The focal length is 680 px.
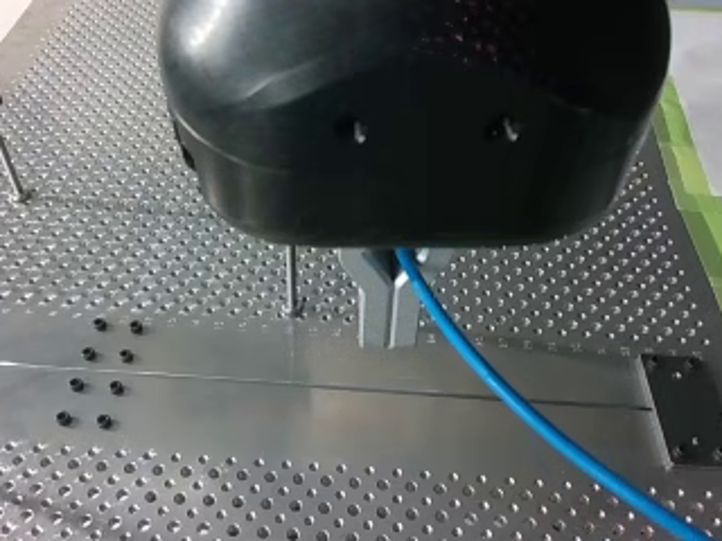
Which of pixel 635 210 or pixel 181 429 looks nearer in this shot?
pixel 181 429

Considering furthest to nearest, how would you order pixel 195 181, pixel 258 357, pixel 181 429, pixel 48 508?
pixel 195 181
pixel 258 357
pixel 181 429
pixel 48 508

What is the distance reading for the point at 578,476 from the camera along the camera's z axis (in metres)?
0.493

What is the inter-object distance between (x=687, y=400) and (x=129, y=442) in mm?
425

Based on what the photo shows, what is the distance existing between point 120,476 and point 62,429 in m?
0.063

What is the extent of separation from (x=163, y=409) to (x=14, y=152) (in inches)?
14.95

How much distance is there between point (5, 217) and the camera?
64.8cm

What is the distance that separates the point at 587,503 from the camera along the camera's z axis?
47.6 cm

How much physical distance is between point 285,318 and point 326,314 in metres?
0.035

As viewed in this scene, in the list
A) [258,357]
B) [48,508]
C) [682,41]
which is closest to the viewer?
[48,508]

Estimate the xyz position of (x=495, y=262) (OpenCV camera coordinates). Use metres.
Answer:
(0.124, -0.007, 0.642)

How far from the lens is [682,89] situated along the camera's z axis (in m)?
0.874

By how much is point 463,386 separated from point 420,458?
77 mm

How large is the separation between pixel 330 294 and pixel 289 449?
165mm

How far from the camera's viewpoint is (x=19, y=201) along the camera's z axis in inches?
26.12

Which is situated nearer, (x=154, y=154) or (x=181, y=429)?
(x=181, y=429)

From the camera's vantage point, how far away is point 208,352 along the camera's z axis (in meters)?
0.550

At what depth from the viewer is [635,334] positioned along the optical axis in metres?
0.590

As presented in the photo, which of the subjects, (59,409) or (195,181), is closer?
(59,409)

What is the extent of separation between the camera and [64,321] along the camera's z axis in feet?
1.858

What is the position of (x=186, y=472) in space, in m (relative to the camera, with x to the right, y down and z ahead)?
(-0.123, 0.142, 0.475)

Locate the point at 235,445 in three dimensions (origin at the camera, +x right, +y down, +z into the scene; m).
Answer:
(-0.089, 0.125, 0.483)

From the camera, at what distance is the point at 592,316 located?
1.974 feet
